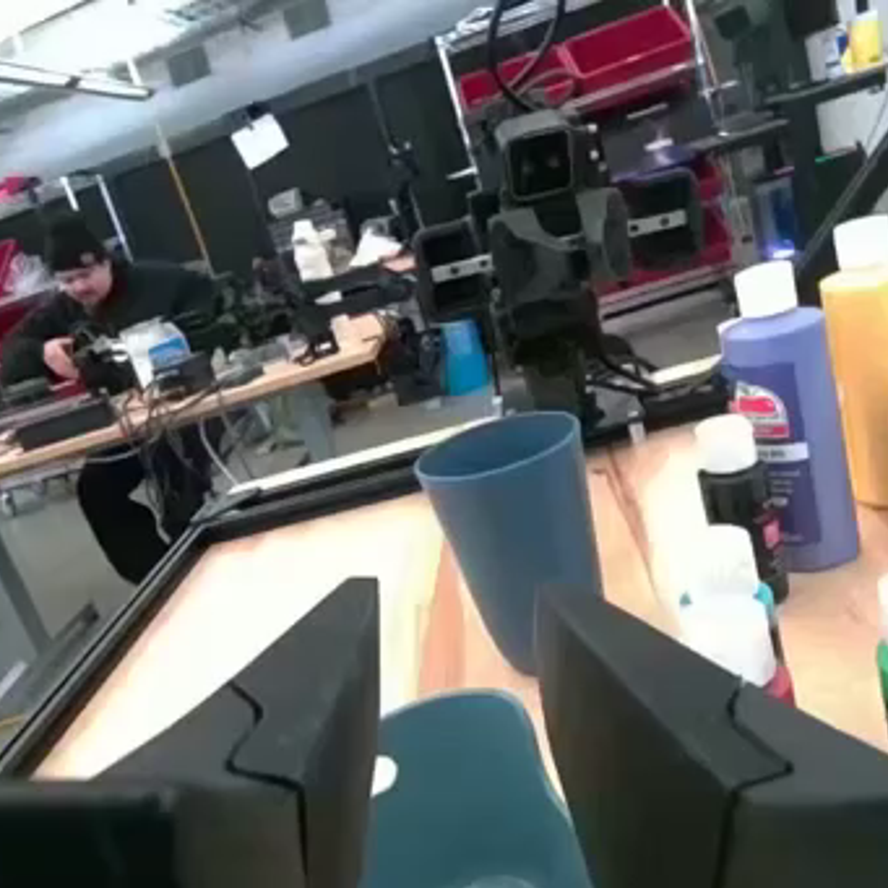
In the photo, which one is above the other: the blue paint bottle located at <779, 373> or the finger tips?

The blue paint bottle located at <779, 373>.

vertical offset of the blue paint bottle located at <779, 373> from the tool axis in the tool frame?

Down: 40 millimetres.

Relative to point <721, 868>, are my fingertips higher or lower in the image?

Higher.

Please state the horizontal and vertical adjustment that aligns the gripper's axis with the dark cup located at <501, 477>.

Right: 44 millimetres, then down: 82 millimetres.

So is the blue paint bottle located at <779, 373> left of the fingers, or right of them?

Right.

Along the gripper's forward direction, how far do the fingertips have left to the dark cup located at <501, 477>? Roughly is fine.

280 millimetres.

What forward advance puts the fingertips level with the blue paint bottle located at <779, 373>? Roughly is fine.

318 millimetres.

